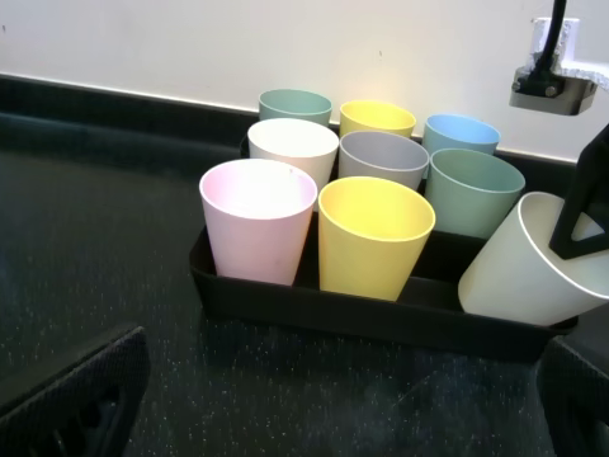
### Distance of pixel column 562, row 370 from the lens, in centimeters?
9

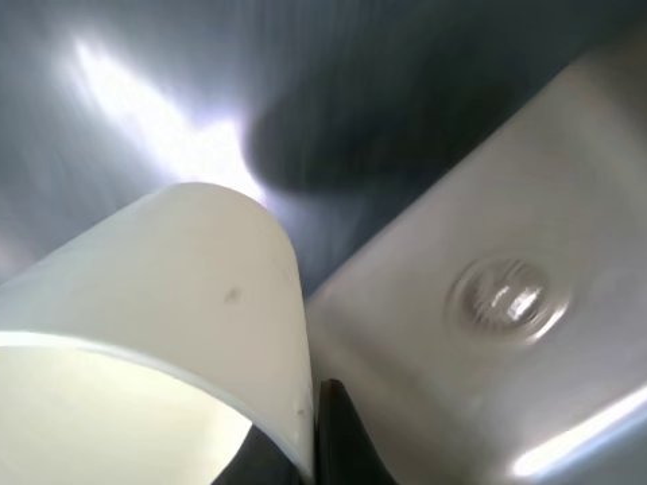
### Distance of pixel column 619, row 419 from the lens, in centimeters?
26

